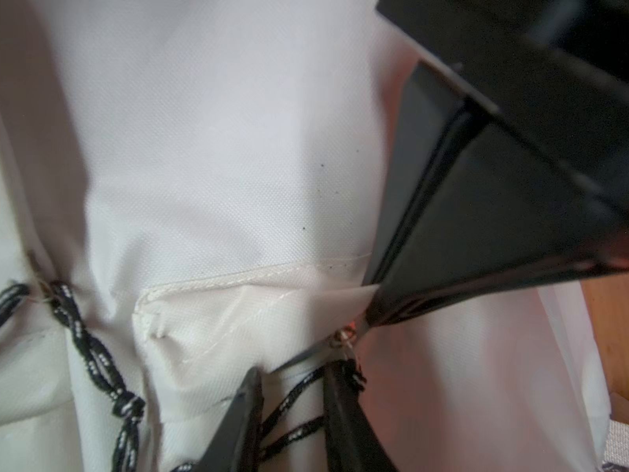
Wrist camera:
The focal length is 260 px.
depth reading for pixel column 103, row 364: 8.0 cm
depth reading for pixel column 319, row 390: 9.4 cm
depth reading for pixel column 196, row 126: 9.5 cm
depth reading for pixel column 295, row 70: 10.9 cm
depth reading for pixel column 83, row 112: 8.3 cm
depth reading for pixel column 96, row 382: 7.9 cm
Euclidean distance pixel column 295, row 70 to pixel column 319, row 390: 11.7 cm
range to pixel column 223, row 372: 8.4 cm
